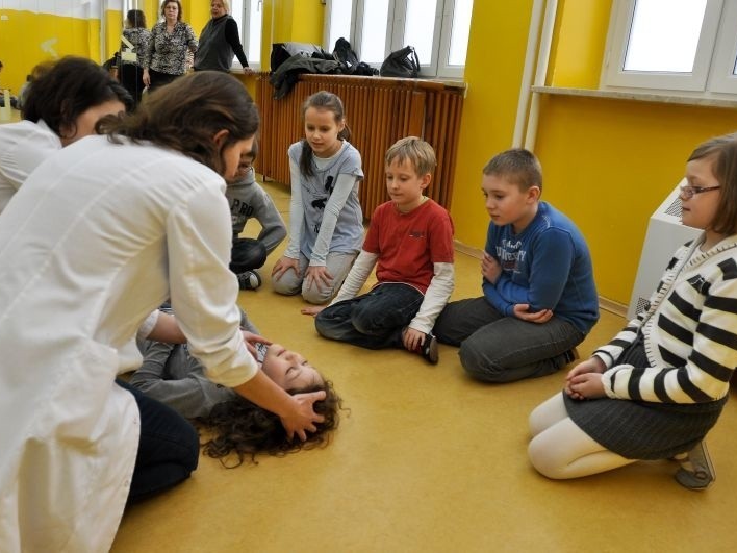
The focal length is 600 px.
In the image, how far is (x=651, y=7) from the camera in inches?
106

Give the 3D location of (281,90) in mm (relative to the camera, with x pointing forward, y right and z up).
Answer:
(4909, -710, 1523)

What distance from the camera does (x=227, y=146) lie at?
110cm

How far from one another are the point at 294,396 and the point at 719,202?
108 centimetres

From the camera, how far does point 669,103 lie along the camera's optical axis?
240cm

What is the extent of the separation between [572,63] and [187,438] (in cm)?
252

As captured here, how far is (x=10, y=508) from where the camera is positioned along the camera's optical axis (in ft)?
2.82

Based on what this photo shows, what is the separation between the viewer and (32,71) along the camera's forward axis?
1542mm

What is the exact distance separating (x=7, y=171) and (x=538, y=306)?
154 cm

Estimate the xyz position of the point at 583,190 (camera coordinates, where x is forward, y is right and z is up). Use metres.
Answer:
(2.83, 1.01, 0.41)

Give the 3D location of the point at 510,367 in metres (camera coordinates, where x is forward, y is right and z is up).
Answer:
(1.94, 0.46, -0.29)

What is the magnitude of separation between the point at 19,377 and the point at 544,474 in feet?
3.88

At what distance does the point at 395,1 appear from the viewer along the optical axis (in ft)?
14.5

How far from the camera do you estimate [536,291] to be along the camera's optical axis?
6.39 feet

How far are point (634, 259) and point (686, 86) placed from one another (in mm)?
756

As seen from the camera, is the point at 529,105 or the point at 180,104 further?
the point at 529,105

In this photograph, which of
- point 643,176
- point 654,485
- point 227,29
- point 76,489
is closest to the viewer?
point 76,489

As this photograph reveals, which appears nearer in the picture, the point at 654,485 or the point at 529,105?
the point at 654,485

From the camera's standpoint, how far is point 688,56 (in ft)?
8.42

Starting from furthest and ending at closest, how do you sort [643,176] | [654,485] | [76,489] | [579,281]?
[643,176] > [579,281] > [654,485] > [76,489]

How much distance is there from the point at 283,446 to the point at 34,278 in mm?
809

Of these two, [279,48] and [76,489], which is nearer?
[76,489]

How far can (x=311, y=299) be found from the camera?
263 cm
